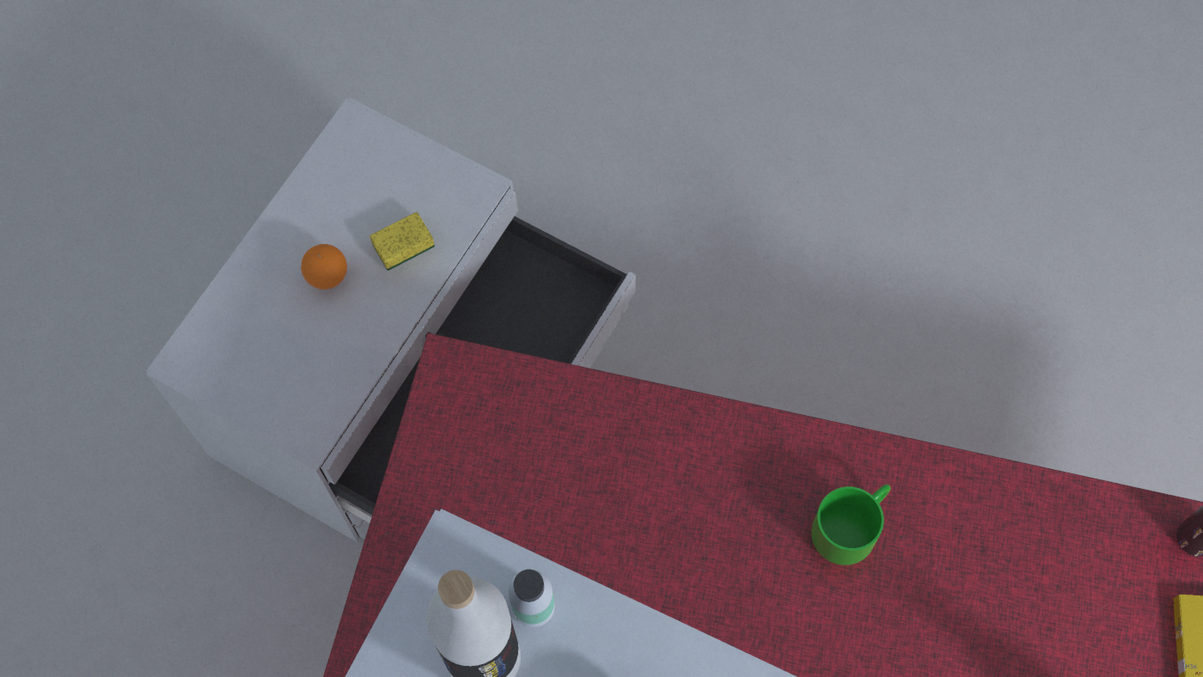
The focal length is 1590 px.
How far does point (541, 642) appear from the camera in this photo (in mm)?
1639

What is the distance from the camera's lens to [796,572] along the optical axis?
2147mm

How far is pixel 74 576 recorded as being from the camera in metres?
2.77

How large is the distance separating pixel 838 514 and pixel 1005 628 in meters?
0.27

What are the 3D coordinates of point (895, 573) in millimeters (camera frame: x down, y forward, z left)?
(317, 2145, -397)

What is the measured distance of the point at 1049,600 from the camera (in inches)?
83.79

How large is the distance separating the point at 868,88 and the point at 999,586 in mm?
1294

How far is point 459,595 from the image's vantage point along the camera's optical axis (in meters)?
1.35

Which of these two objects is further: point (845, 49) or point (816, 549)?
point (845, 49)

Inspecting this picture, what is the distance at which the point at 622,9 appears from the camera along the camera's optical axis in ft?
10.53

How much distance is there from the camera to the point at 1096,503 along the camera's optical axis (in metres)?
2.18

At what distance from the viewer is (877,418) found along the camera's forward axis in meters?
2.87

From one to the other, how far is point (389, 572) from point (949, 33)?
5.559ft

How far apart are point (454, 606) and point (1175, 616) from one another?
46.24 inches

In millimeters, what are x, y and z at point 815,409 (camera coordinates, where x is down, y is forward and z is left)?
(128, 2874, -386)

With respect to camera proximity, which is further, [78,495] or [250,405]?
[78,495]

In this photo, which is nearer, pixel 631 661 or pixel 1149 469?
pixel 631 661

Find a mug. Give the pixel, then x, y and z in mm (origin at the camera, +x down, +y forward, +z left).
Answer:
[848, 524], at (254, 2168, -337)
